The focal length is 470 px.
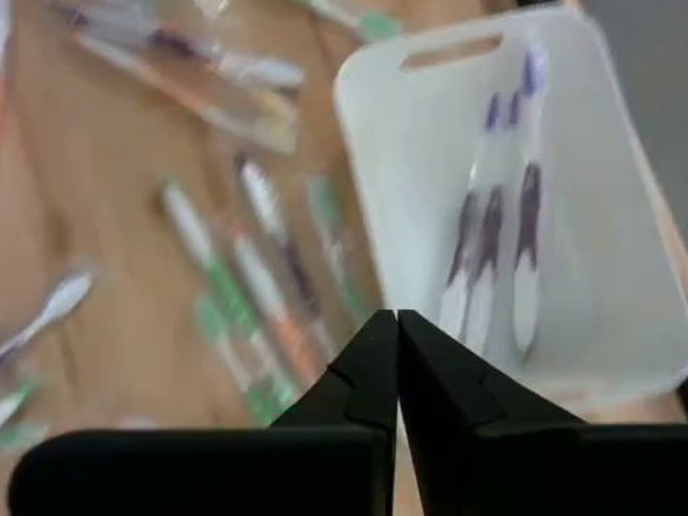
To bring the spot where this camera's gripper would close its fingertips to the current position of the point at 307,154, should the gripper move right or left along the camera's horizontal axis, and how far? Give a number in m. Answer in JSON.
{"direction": "left", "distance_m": 0.038}

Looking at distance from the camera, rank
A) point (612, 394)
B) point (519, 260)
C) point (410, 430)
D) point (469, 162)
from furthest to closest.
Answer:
point (469, 162) > point (519, 260) > point (612, 394) > point (410, 430)

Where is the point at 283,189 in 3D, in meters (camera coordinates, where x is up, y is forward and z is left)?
(0.044, 0.304, 0.039)

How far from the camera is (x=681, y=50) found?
114.6 centimetres

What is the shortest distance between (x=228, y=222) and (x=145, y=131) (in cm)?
8.7

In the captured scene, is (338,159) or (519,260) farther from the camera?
(338,159)

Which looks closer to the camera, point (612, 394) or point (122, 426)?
point (612, 394)

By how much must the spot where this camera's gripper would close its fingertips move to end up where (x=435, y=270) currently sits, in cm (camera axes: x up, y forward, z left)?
(1.0, 18.0, -4.3)

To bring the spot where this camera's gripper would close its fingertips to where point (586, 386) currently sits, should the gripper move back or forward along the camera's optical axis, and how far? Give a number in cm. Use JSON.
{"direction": "forward", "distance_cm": 11.6}

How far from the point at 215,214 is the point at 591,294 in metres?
0.23

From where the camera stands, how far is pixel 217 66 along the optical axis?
12.27 inches

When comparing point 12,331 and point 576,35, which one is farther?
point 12,331

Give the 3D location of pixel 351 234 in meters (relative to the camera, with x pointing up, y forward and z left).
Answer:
(0.015, 0.297, -0.005)

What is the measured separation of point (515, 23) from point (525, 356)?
0.18 meters

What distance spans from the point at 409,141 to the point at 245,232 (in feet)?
0.39

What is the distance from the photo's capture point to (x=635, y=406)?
0.921ft

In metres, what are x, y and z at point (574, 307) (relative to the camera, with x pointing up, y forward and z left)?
(-0.029, 0.266, -0.134)

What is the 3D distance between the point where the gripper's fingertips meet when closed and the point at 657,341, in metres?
0.17

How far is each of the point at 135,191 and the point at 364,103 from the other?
0.540ft

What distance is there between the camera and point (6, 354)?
0.30 meters

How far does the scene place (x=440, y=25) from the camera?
12.53 inches

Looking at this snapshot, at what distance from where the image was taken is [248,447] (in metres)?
0.04

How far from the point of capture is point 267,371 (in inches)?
11.35

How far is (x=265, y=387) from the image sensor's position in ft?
0.94

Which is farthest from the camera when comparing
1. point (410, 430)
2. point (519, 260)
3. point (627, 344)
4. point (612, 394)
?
point (519, 260)

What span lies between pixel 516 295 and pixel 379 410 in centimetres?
23.2

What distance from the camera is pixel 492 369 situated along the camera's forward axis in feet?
0.24
